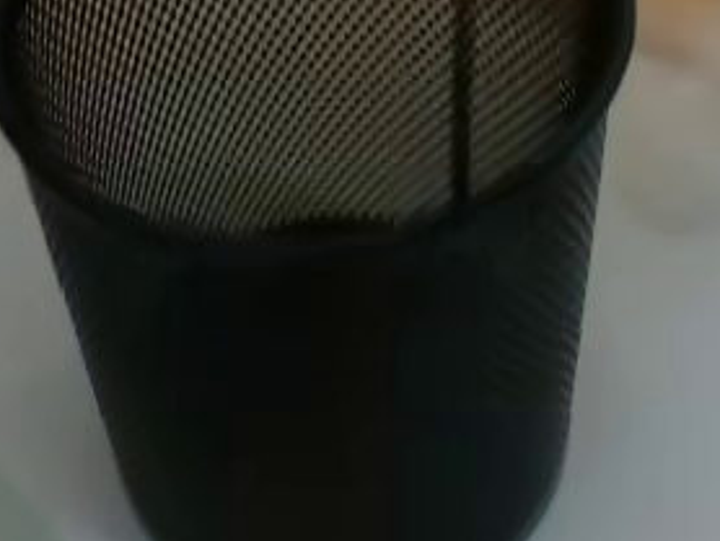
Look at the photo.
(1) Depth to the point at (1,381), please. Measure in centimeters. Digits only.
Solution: 29.0
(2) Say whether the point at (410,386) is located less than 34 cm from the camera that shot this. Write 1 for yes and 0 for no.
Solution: 1
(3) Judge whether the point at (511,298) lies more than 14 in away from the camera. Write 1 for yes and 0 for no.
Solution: 0
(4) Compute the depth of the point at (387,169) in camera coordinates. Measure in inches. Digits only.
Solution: 11.0
